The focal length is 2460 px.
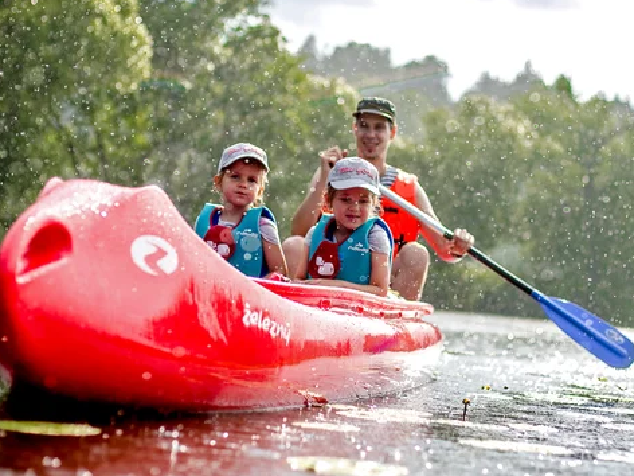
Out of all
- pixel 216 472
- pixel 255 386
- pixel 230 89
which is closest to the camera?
pixel 216 472

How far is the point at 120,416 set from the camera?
345 inches

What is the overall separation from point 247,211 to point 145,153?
63020 millimetres

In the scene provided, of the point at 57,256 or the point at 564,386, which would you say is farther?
the point at 564,386

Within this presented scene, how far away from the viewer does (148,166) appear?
76064 millimetres

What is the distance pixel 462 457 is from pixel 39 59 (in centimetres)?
5199

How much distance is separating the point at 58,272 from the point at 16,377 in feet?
1.68

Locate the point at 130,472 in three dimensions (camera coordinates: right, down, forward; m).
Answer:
(-0.50, 0.63, 6.59)

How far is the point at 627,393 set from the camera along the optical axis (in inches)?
673

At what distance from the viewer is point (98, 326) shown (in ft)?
26.6

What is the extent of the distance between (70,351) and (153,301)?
1.89ft

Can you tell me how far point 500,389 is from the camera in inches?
617

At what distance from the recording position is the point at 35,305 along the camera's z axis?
770cm

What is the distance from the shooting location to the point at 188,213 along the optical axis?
77803mm

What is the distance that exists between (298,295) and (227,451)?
406cm

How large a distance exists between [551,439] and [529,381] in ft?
25.1

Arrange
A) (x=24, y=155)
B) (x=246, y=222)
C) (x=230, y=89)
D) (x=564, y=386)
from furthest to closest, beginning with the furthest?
(x=230, y=89) > (x=24, y=155) > (x=564, y=386) > (x=246, y=222)

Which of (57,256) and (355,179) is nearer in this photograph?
(57,256)

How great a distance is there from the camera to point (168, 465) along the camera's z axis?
273 inches

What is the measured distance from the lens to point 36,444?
7.12m

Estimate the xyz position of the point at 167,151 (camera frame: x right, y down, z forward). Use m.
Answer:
(-4.72, -2.73, 77.56)

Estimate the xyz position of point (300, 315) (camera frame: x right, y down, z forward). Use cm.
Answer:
(-7, 34, 1096)
